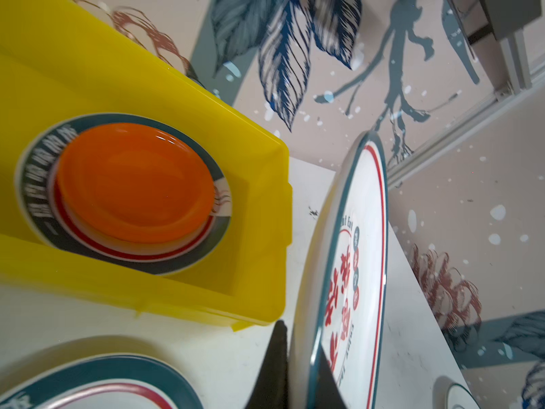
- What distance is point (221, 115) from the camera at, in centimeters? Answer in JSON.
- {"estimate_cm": 32.4}
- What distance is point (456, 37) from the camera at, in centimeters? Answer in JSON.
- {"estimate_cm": 39.6}
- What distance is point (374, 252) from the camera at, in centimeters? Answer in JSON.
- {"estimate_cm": 20.2}
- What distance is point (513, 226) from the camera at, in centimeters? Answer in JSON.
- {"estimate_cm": 48.5}
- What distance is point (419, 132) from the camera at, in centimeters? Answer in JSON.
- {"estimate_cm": 60.3}
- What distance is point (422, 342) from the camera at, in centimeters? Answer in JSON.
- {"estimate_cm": 47.4}
